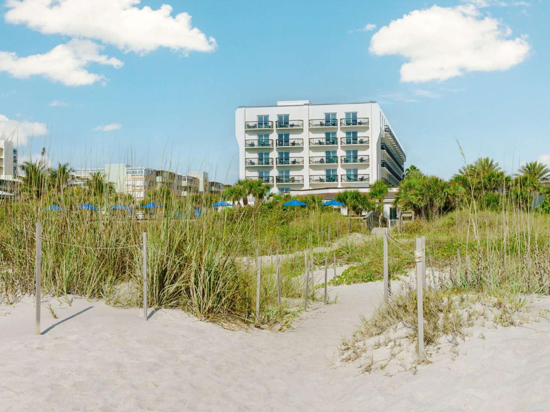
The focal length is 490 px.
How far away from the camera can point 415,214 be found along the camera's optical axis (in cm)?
2941

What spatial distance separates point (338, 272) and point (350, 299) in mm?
3334

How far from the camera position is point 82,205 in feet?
26.5

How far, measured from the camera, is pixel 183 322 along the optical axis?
21.6ft

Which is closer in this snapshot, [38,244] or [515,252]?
[38,244]

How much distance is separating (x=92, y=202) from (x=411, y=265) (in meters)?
9.02

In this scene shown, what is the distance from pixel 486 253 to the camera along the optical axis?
752 centimetres

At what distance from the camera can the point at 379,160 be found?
65.3 metres

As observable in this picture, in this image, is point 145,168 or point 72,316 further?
point 145,168

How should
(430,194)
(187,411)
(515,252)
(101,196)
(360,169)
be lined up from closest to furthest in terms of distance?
(187,411)
(101,196)
(515,252)
(430,194)
(360,169)

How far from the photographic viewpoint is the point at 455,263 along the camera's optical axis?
1049cm

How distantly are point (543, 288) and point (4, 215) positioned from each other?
27.6 feet

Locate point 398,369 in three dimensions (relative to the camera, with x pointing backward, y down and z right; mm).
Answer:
(-4948, 1646, 1237)

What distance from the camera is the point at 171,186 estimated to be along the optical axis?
810 cm

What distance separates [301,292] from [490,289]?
4.89 meters

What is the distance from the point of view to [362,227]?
23049 mm

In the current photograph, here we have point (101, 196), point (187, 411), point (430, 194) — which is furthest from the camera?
point (430, 194)

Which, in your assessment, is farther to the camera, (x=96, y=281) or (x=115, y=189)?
(x=115, y=189)

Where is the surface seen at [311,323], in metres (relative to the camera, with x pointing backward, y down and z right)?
(-8.50, 2.03, 0.63)

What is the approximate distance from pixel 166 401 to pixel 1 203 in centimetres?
584

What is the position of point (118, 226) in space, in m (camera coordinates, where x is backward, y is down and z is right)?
(-7.81, 0.32, -2.47)

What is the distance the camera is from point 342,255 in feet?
51.6

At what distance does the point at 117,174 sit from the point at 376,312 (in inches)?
198
